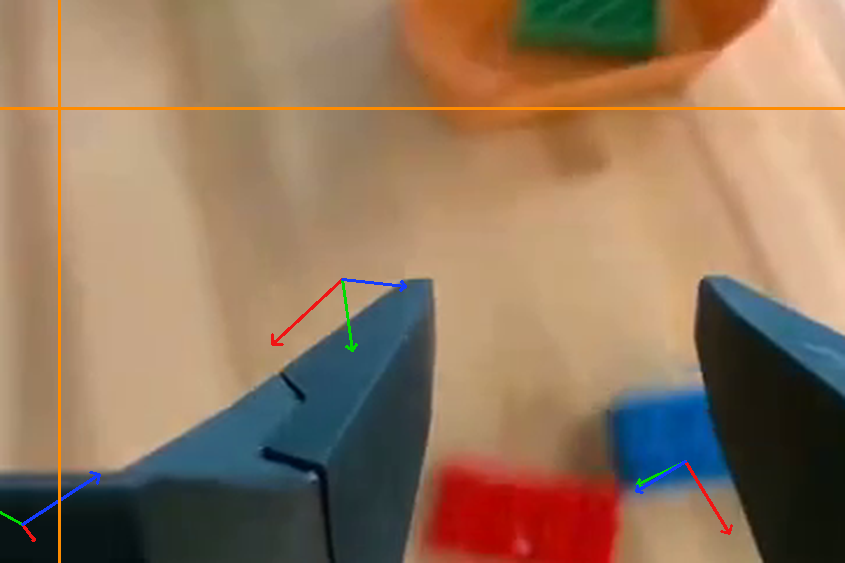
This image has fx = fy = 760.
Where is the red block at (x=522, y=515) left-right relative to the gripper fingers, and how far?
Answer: left: 0.008 meters
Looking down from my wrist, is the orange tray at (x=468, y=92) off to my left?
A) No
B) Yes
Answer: B
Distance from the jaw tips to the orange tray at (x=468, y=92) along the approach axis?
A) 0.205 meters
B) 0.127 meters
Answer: A
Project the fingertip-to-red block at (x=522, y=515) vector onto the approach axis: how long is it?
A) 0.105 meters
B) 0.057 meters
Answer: A
